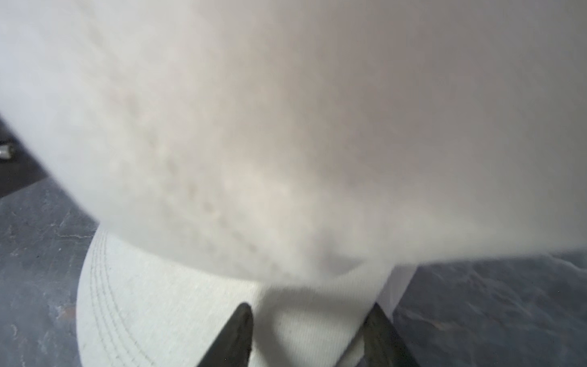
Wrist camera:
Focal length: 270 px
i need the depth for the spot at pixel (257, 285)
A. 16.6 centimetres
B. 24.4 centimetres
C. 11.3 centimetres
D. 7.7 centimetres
C.
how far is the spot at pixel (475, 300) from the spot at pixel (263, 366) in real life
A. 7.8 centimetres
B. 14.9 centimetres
A.
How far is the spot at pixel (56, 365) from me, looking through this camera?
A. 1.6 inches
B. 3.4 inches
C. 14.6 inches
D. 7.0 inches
D.
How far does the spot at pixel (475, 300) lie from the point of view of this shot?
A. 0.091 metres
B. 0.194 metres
A.
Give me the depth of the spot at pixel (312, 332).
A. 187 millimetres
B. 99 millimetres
B.
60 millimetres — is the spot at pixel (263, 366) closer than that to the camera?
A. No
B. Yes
A.
